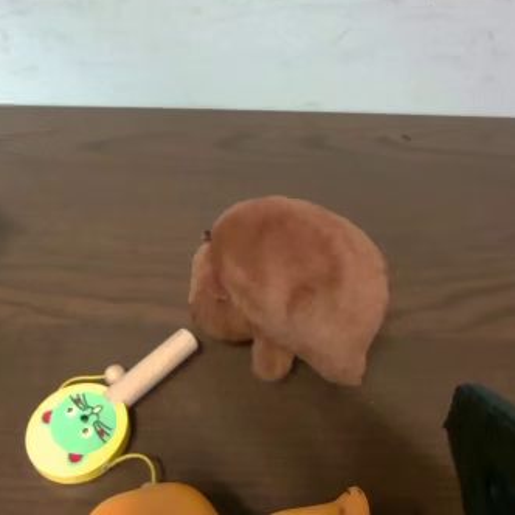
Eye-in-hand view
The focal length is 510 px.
Query: What's the minimum gripper opening that fits around the plush at (x=290, y=279)?
Result: approximately 4.1 inches
Query: How far back from the lens is the plush at (x=290, y=279)?
Result: approximately 9.7 inches
